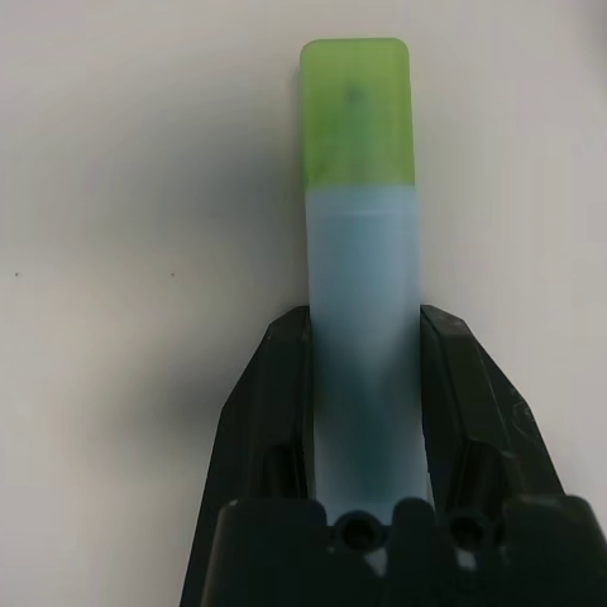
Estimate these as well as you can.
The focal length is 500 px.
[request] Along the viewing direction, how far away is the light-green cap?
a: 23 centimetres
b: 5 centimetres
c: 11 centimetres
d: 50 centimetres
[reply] c
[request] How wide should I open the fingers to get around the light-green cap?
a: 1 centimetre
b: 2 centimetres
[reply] b
